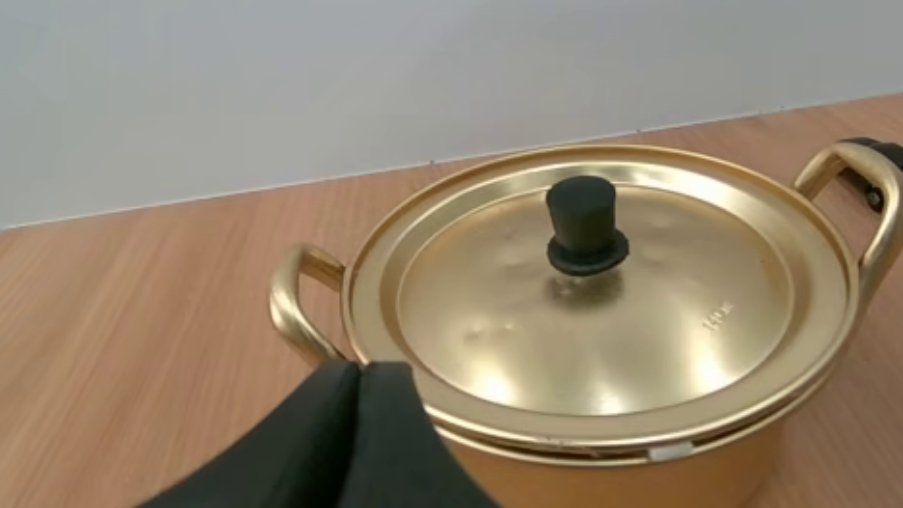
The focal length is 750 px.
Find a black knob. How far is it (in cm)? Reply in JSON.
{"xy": [585, 228], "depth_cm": 24.3}
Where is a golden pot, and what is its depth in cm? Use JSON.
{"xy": [626, 485], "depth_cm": 20.0}
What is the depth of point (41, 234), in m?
0.501
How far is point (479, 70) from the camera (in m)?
0.472
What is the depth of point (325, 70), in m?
0.468
